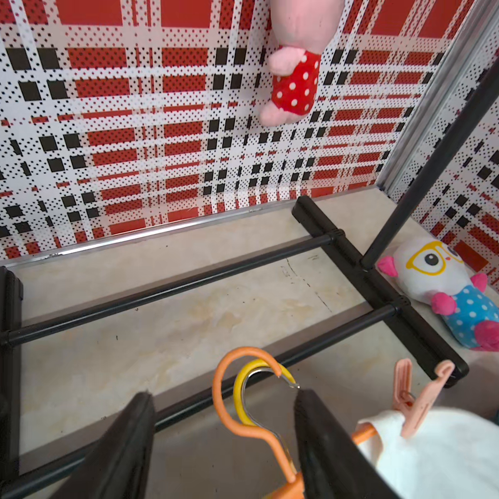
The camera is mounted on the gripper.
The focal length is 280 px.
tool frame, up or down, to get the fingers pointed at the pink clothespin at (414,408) In gripper coordinates, pointing straight at the pink clothespin at (414,408) requires the gripper to move down.
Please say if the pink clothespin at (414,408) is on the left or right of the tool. Horizontally, the pink clothespin at (414,408) is offset from the gripper to the right.
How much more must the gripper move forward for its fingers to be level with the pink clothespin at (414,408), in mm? The fingertips would come level with the pink clothespin at (414,408) after a forward move of 81 mm.
